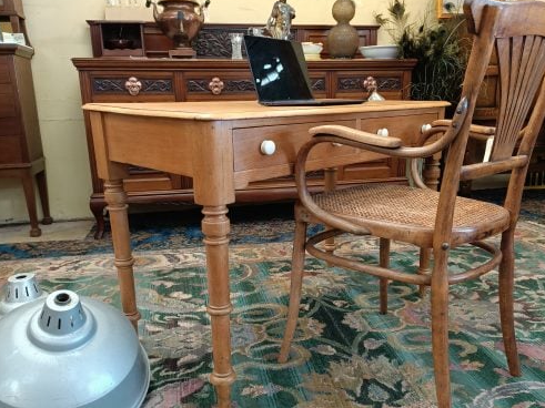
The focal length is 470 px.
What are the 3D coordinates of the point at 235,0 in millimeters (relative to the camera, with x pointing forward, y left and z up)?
(3184, 241, 1353)

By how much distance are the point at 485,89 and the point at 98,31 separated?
8.24 feet

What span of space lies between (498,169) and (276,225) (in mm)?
1927

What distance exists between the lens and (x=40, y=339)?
3.65 feet

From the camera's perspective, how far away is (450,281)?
3.55 feet

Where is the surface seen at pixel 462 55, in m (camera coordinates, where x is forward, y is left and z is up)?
(3.04, -1.24, 0.96)

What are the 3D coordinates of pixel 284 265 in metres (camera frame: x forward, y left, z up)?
(2.28, -0.06, -0.30)

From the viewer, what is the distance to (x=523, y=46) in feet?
3.34

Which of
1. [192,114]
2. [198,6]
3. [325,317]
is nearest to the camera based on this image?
[192,114]

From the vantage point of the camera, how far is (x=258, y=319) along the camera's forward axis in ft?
5.70

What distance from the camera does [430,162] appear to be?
1839 mm

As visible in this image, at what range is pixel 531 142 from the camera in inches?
48.4

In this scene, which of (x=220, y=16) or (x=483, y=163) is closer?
(x=483, y=163)

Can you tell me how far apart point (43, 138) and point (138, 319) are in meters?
2.07

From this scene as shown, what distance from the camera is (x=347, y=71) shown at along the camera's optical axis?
2.87 m

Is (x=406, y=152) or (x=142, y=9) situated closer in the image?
(x=406, y=152)

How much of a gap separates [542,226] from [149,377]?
2.49m

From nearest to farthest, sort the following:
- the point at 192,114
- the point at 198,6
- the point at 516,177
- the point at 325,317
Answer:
the point at 192,114 < the point at 516,177 < the point at 325,317 < the point at 198,6

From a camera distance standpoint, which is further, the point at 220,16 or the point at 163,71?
the point at 220,16

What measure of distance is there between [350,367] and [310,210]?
0.52 meters

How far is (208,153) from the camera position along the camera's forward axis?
3.49 ft

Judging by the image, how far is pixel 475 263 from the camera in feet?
7.34

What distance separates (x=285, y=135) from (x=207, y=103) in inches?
17.8
